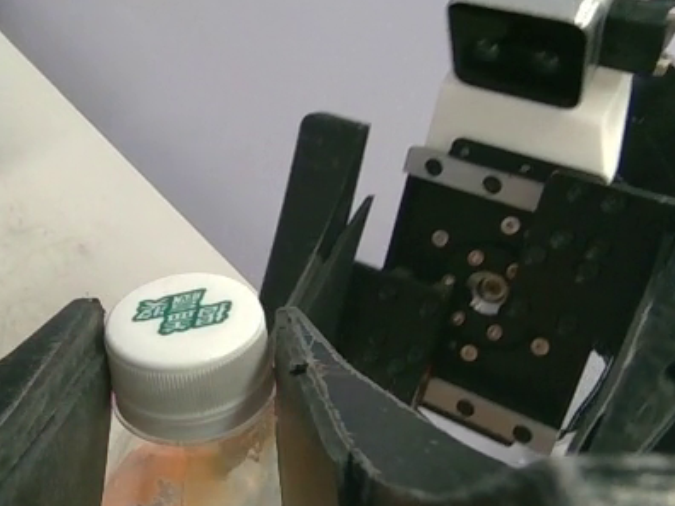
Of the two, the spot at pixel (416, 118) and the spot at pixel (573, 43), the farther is the spot at pixel (416, 118).
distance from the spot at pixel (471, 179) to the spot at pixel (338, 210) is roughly 4.4 cm
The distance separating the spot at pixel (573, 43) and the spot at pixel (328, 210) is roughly 8.7 cm.
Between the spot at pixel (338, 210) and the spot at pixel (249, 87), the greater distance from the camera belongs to the spot at pixel (249, 87).
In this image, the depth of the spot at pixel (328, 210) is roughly 24.5 cm.
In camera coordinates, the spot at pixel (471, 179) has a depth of 25.1 cm.
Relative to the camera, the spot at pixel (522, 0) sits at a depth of 21.7 cm.
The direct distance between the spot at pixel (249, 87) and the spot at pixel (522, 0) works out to 65.1 cm.
